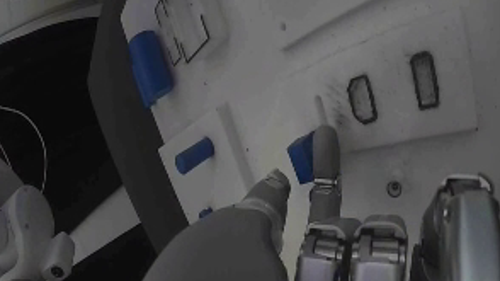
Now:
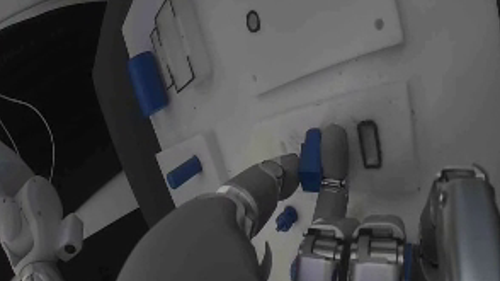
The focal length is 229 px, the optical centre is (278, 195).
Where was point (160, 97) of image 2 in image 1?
[164, 79]
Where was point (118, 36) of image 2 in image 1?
[115, 29]
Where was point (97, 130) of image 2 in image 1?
[94, 147]
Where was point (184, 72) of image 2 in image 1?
[195, 38]
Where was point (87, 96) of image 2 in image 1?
[83, 113]
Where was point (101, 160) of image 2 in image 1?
[98, 178]
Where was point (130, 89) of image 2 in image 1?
[129, 84]
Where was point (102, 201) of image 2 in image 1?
[101, 220]
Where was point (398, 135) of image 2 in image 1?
[456, 65]
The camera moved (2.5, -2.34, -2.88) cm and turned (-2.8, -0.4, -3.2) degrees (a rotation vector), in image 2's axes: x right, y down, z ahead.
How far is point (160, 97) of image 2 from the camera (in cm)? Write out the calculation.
In image 1: (164, 79)
Lens distortion: too large to triangulate
Estimated depth ≈ 23.2 cm
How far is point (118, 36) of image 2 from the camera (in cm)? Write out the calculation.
In image 1: (115, 29)
Lens distortion: too large to triangulate
Estimated depth ≈ 28.2 cm
